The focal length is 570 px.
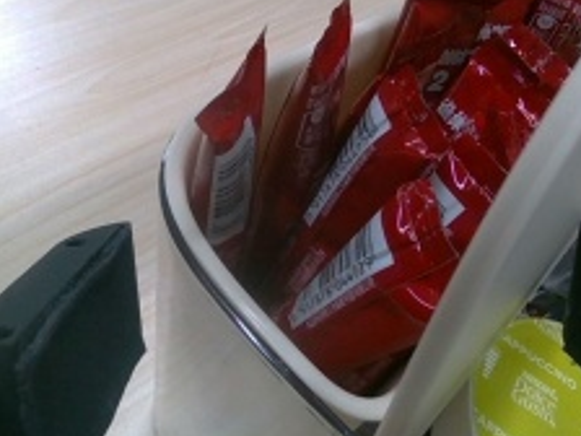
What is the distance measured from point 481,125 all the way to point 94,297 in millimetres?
92

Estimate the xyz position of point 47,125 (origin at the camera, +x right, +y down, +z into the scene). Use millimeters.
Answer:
(-125, -48, 291)

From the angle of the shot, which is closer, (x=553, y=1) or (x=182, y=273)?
(x=182, y=273)

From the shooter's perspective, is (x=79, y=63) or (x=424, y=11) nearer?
(x=424, y=11)

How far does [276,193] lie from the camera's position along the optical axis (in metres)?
0.139

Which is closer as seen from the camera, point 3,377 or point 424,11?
point 3,377

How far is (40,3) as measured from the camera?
13.81 inches

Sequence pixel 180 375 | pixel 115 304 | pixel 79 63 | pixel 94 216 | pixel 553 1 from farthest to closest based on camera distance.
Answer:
pixel 79 63 → pixel 94 216 → pixel 553 1 → pixel 180 375 → pixel 115 304

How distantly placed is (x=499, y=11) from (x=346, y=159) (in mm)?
82

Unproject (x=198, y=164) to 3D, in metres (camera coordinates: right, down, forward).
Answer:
(-0.017, -0.010, 0.107)

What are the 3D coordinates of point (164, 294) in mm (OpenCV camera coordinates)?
(-29, 18, 131)

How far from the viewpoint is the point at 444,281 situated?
0.096 metres

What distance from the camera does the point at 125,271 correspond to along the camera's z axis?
93mm

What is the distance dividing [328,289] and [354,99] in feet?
0.211

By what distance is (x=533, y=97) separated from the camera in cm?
14.3

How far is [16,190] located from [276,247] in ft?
0.559

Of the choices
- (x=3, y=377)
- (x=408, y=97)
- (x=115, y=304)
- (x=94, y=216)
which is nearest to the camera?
(x=3, y=377)

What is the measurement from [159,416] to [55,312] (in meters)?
0.132

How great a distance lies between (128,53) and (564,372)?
0.299m

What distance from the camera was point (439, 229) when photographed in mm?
97

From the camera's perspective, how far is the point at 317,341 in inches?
4.61

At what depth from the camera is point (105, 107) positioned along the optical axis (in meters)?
0.309

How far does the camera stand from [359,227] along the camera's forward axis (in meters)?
0.126
